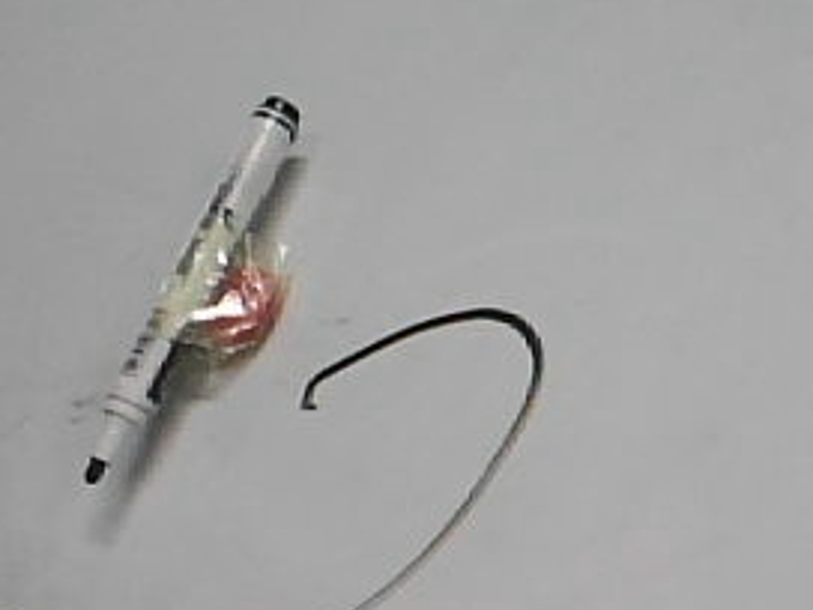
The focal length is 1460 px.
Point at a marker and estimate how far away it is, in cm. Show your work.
Location: (222, 228)
Edge pixels: (90, 484), (288, 101)
Apparent size = sqrt((288 - 90)**2 + (484 - 101)**2) = 431 px
True size ~ 13.7 cm
Depth = focal length * true size / apparent size = 1460 * 13.7 / 431 = 46.4 cm
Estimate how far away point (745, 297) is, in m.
0.374
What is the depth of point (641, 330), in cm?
38.6
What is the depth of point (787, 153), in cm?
38.6
